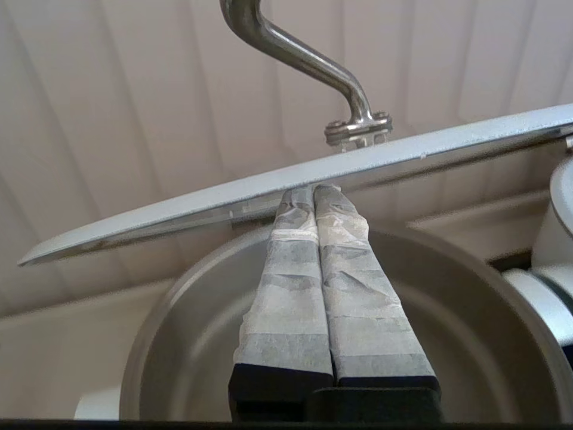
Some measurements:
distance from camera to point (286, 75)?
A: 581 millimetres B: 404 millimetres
B
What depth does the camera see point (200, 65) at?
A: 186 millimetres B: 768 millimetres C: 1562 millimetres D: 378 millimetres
D
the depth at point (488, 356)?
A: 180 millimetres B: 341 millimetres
B
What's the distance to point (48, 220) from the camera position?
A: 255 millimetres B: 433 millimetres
B
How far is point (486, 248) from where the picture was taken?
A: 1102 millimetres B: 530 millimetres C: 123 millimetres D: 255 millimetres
B
